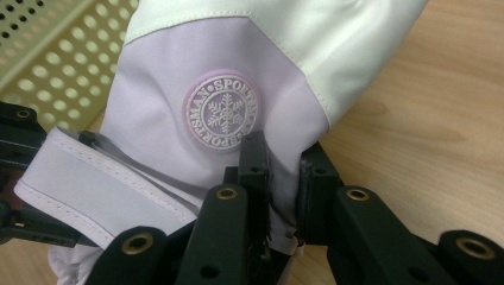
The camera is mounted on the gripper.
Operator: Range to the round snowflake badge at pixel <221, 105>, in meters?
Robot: around 0.09 m
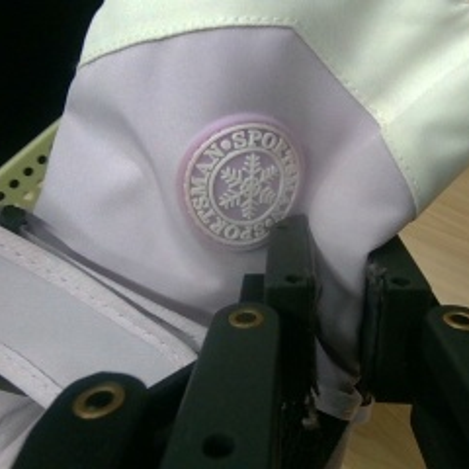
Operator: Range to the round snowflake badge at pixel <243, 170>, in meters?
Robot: around 0.09 m
